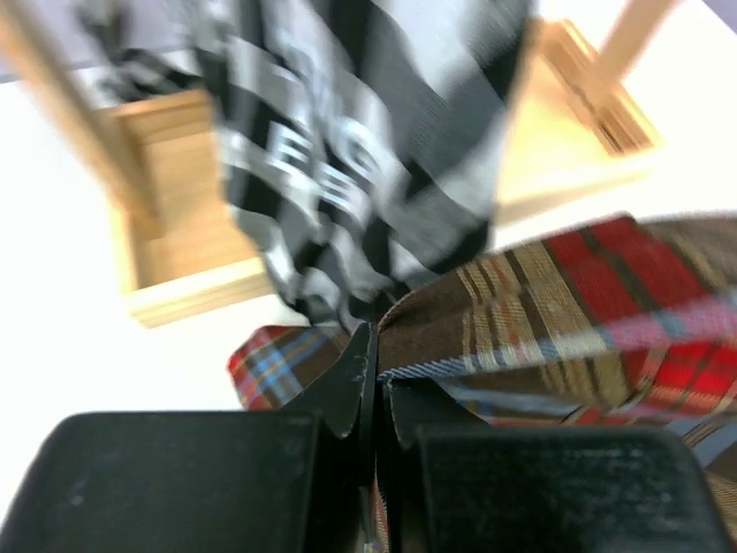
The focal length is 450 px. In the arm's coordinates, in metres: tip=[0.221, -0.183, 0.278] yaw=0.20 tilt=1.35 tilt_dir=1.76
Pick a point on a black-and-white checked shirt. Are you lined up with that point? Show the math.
Black-and-white checked shirt: pixel (362, 110)
Spot straight below the gripper: (361, 443)
Gap right in the picture ~ -0.007 m
Gap up in the picture ~ 0.106 m
Picture right, in the arm's axes = (cos(yaw), sin(yaw)) = (cos(0.20), sin(0.20)) = (0.980, 0.199)
Picture up, in the arm's axes = (-sin(yaw), cos(yaw)) = (-0.199, 0.980)
Move = gap right * picture right + gap up * picture up = -0.007 * (0.980, 0.199) + 0.106 * (-0.199, 0.980) = (-0.028, 0.102) m
Goal = tip + move = (0.221, -0.183) + (-0.028, 0.102) = (0.193, -0.081) m
Length of the move = sqrt((-0.028)**2 + 0.102**2) = 0.106 m
Lined up (within 0.02 m)? 0.106 >= 0.02, so no
